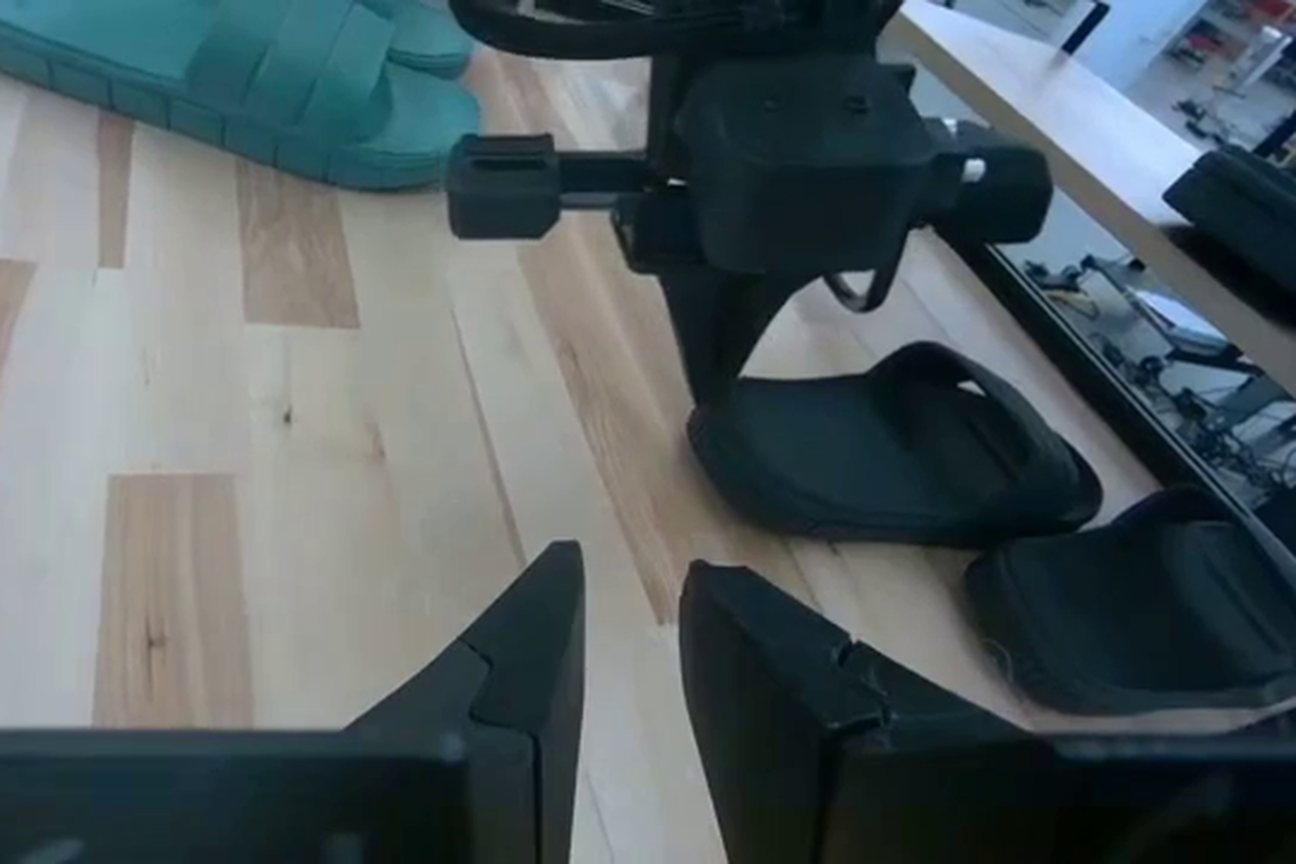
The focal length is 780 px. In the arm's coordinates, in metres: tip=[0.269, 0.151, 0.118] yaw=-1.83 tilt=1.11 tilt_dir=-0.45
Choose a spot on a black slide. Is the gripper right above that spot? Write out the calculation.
Black slide: at (886, 454)
Going straight down, the gripper lands at: (409, 826)
Offset right in the image ≈ 0.203 m
Offset up in the image ≈ 0.177 m
Image right, in the arm's axes = (cos(yaw), sin(yaw)) = (cos(-1.83), sin(-1.83)) = (-0.256, -0.967)
Image up, in the arm's axes = (-sin(yaw), cos(yaw)) = (0.967, -0.256)
Move = offset right · image right + offset up · image up = 0.203 · (-0.256, -0.967) + 0.177 · (0.967, -0.256) = (0.119, -0.242) m
New position = tip + move = (0.269, 0.151) + (0.119, -0.242) = (0.388, -0.091) m
Distance to move = √(0.119² + (-0.242)²) = 0.270 m
Lined up (within 0.02 m)? 0.270 ≥ 0.02, so no
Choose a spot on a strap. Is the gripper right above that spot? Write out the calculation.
Strap: at (925, 361)
Going straight down, the gripper lands at: (409, 826)
Offset right in the image ≈ 0.236 m
Offset up in the image ≈ 0.240 m
Image right, in the arm's axes = (cos(yaw), sin(yaw)) = (cos(-1.83), sin(-1.83)) = (-0.256, -0.967)
Image up, in the arm's axes = (-sin(yaw), cos(yaw)) = (0.967, -0.256)
Move = offset right · image right + offset up · image up = 0.236 · (-0.256, -0.967) + 0.240 · (0.967, -0.256) = (0.172, -0.290) m
New position = tip + move = (0.269, 0.151) + (0.172, -0.290) = (0.441, -0.139) m
Distance to move = √(0.172² + (-0.290)²) = 0.337 m
Lined up (within 0.02 m)? 0.337 ≥ 0.02, so no
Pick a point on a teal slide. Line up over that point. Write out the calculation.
Teal slide: at (301, 82)
Going straight down, the gripper lands at: (409, 826)
Offset right in the image ≈ -0.096 m
Offset up in the image ≈ 0.294 m
Image right, in the arm's axes = (cos(yaw), sin(yaw)) = (cos(-1.83), sin(-1.83)) = (-0.256, -0.967)
Image up, in the arm's axes = (-sin(yaw), cos(yaw)) = (0.967, -0.256)
Move = offset right · image right + offset up · image up = -0.096 · (-0.256, -0.967) + 0.294 · (0.967, -0.256) = (0.309, 0.018) m
New position = tip + move = (0.269, 0.151) + (0.309, 0.018) = (0.578, 0.169) m
Distance to move = √(0.309² + 0.018²) = 0.310 m
Lined up before moving (within 0.02 m)? 0.310 ≥ 0.02, so no
